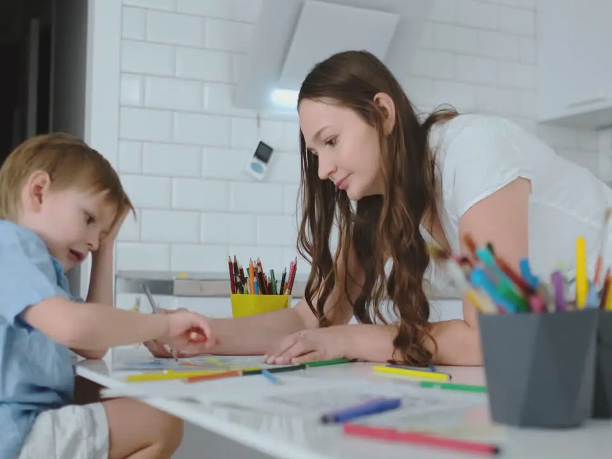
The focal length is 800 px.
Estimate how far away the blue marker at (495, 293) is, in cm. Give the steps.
Edges: (472, 269), (513, 313)
True span parallel to the image plane ≈ 4.7 cm
Apparent span = √((513 − 472)² + (313 − 269)²) = 60 px
Distance = focal length × true span ÷ apparent span = 800 × 4.7 ÷ 60 = 62.7 cm
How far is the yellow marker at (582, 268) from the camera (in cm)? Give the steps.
Edges: (581, 236), (582, 308)
True span parallel to the image plane ≈ 5.8 cm
Apparent span = √((582 − 581)² + (308 − 236)²) = 72 px
Distance = focal length × true span ÷ apparent span = 800 × 5.8 ÷ 72 = 64.4 cm
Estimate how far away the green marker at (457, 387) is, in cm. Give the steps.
Edges: (419, 383), (486, 389)
True span parallel to the image plane ≈ 6.9 cm
Apparent span = √((486 − 419)² + (389 − 383)²) = 67 px
Distance = focal length × true span ÷ apparent span = 800 × 6.9 ÷ 67 = 82.4 cm
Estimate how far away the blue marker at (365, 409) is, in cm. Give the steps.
Edges: (319, 421), (401, 400)
True span parallel to the image plane ≈ 6.8 cm
Apparent span = √((401 − 319)² + (421 − 400)²) = 85 px
Distance = focal length × true span ÷ apparent span = 800 × 6.8 ÷ 85 = 64.0 cm
